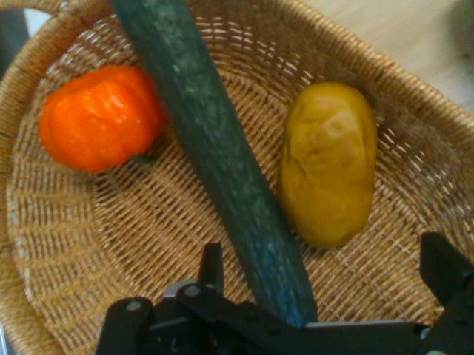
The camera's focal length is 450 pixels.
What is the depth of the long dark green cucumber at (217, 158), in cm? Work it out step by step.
Actual size ≈ 3.5 cm
Edges: (195, 169), (248, 143)
Apparent size = √((248 − 195)² + (169 − 143)²) = 59 px
Depth = focal length × actual size / apparent size = 450 × 3.5 / 59 = 26.7 cm
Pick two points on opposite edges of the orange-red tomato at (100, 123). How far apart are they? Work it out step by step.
Actual size ≈ 6.4 cm
Edges: (80, 76), (118, 164)
Apparent size = √((118 − 80)² + (164 − 76)²) = 96 px
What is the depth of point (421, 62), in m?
0.283
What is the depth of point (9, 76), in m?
0.296
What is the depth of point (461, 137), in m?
0.212
